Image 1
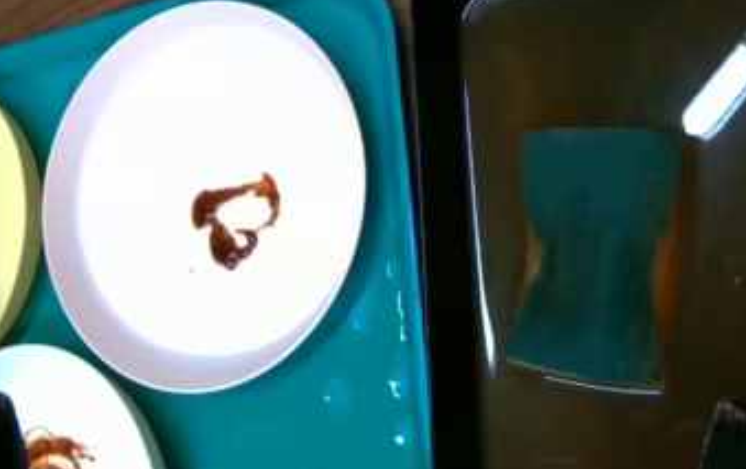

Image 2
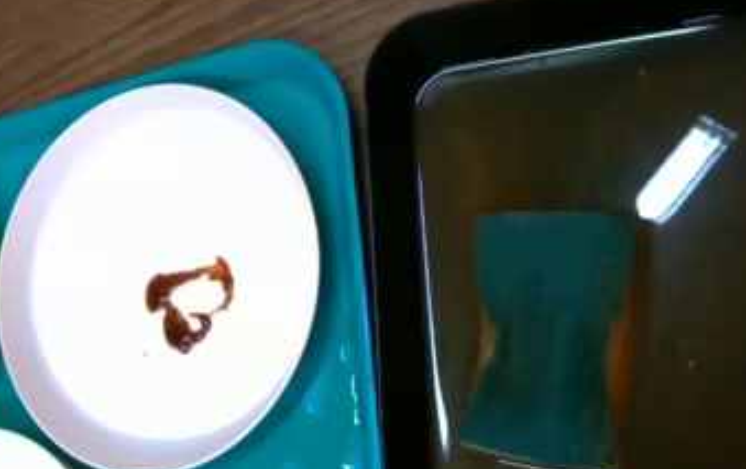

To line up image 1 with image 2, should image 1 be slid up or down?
Down.
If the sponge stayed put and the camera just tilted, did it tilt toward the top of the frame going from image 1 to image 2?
Yes.
